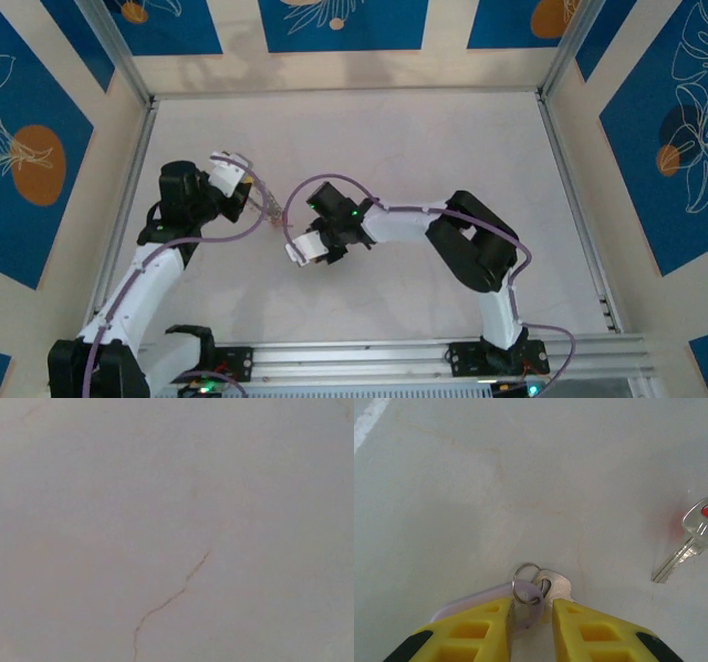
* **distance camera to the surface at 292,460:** 38.5 cm.
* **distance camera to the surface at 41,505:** 37.7 cm.
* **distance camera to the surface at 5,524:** 36.9 cm.
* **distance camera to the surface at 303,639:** 30.0 cm.
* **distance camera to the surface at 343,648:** 29.6 cm.
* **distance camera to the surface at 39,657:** 30.2 cm.
